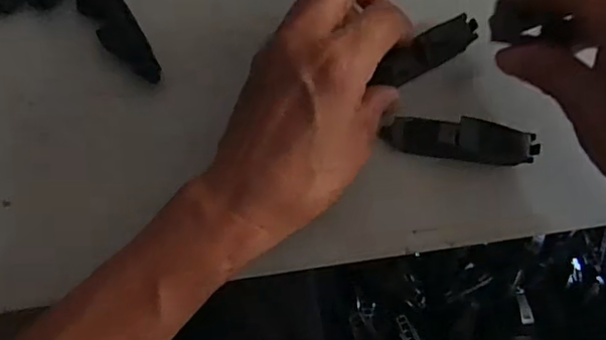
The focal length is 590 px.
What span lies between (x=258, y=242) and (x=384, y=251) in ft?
0.27

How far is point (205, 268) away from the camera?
0.846 feet

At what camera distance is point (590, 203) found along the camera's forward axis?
30.0 cm

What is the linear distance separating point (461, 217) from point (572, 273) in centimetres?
37.7

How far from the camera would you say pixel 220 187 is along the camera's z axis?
266 mm

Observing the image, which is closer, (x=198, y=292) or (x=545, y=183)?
(x=198, y=292)

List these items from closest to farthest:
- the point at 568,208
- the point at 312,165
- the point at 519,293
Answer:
the point at 312,165 < the point at 568,208 < the point at 519,293

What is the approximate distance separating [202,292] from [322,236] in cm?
7.7

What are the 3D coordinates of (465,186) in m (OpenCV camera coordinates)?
(0.088, 0.010, 0.312)

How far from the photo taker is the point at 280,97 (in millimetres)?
258

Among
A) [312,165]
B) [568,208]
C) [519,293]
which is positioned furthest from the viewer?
[519,293]

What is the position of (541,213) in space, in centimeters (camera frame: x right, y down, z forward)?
(12.9, 2.4, 30.8)

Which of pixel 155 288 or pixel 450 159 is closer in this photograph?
pixel 155 288

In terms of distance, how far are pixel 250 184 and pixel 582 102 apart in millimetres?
148

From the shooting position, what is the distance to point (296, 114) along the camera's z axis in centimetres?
25.4

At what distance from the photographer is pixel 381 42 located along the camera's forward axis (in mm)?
262

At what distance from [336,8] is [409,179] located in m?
0.10

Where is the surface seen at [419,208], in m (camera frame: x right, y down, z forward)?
(0.063, 0.022, 0.313)

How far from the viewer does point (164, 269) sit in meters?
0.26

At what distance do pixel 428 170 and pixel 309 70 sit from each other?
0.331 feet

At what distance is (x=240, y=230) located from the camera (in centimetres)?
25.9

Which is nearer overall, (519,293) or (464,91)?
(464,91)

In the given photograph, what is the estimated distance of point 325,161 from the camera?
0.26 m
